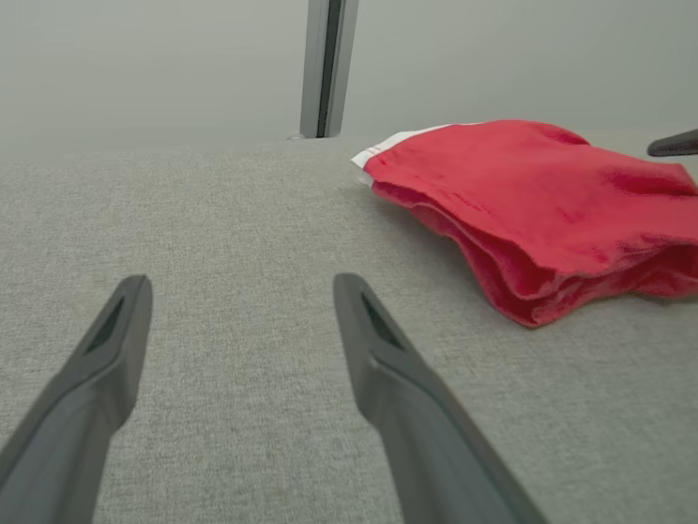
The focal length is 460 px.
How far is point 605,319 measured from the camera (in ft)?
0.831

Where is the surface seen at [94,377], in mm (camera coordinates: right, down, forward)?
(-40, 19, 68)

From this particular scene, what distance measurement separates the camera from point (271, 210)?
0.302 m

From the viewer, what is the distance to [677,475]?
19.4 cm

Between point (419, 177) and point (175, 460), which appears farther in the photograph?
point (419, 177)

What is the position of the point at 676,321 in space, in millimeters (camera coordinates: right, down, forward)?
(159, 29, 259)

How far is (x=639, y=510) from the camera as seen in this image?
181 mm

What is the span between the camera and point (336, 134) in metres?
0.788

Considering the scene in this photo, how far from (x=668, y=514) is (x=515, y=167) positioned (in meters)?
0.164

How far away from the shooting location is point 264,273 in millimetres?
247

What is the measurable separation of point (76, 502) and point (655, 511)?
19.8 cm

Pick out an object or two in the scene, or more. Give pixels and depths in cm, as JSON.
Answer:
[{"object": "garment", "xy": [553, 196], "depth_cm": 25.8}, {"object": "grey wall post", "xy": [330, 10], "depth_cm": 67.7}]

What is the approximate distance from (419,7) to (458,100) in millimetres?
169

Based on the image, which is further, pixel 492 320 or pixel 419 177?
pixel 419 177

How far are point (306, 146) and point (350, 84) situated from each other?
0.368 m

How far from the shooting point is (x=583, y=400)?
21.2cm

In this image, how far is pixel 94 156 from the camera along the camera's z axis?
0.378 metres

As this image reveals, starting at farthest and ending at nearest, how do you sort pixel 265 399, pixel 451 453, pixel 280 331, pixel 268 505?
pixel 280 331, pixel 265 399, pixel 268 505, pixel 451 453
